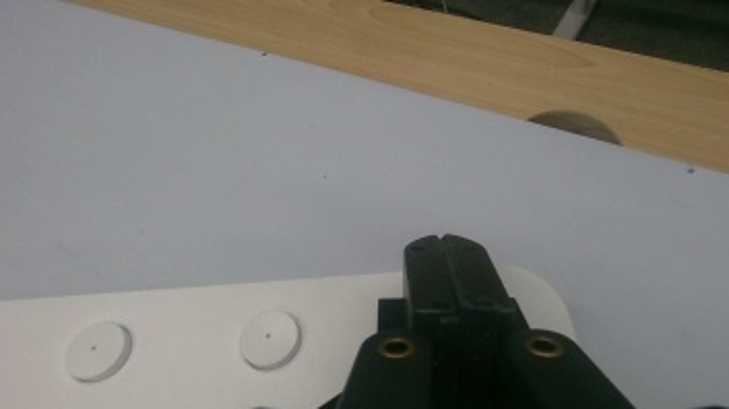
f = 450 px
### need width of the round button at pixel (x=271, y=331)
1.5 centimetres

### What's the 3D distance the round button at pixel (x=271, y=331) to the white power strip at pixel (x=102, y=376)?
4.1 centimetres

